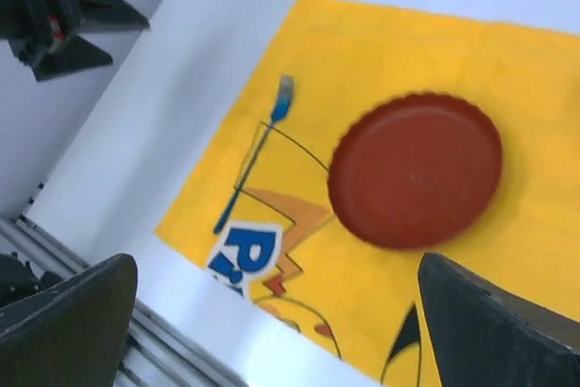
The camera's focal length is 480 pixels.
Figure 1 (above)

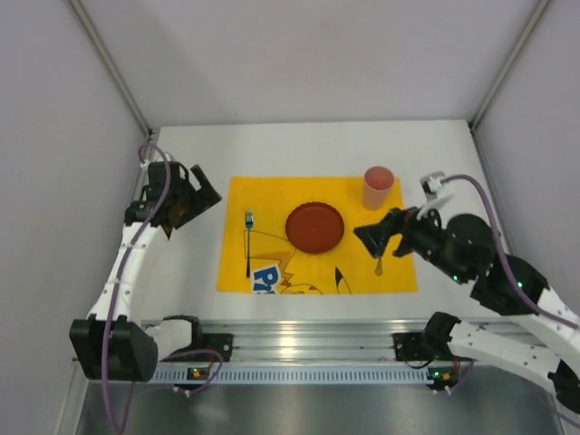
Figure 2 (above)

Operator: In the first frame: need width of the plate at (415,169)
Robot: The real-world width of the plate at (415,169) is close to 6.7in.
